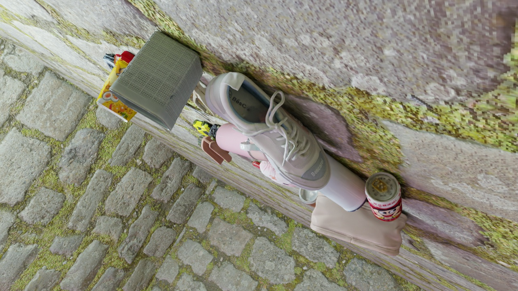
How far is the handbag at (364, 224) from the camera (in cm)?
86.0
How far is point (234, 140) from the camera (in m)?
0.738
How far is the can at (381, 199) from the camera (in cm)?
62.1
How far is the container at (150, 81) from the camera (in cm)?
56.7
